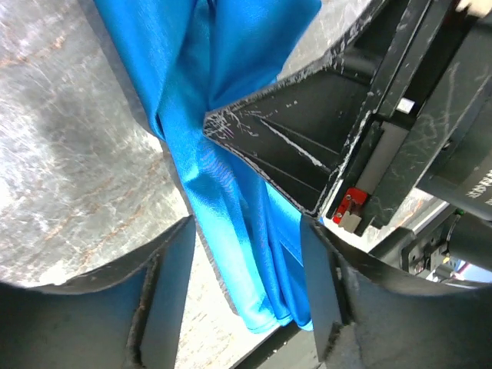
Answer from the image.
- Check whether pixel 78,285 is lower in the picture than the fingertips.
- yes
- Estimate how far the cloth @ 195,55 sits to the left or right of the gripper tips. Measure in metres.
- left by 0.03 m
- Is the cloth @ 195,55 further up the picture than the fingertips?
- yes
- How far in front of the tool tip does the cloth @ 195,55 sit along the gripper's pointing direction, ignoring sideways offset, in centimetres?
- approx. 7 cm
